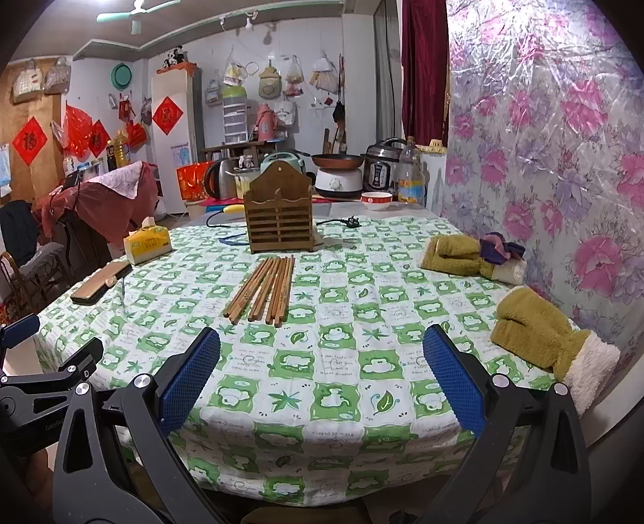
**Question:** How much distance separates the camera from the surface at (184, 90), in mm? Tell me briefly.
**Answer:** About 1840 mm.

**Question:** Which is closest to the camera between the holder at (280, 214) and the chopsticks at (266, 290)? Answer in a sentence.
**Answer:** The chopsticks are in front.

**Question:** Who is nearer to the camera, the red bowl at (376, 200) or the surface at (341, 89)? Answer in a sentence.
**Answer:** The red bowl at (376, 200) is closer.

**Question:** Does the surface at (424, 96) appear closer to the camera than the surface at (306, 309) in this picture?
**Answer:** No.

**Question:** Of the surface at (457, 365) and the surface at (492, 93), which has the smaller depth? Tell me briefly.
**Answer:** The surface at (457, 365), by the look of it.

**Question:** how far apart the holder at (280, 214) and the red bowl at (376, 200)
Use mm. Answer in a sentence.
**Answer:** It comes to 487 mm.

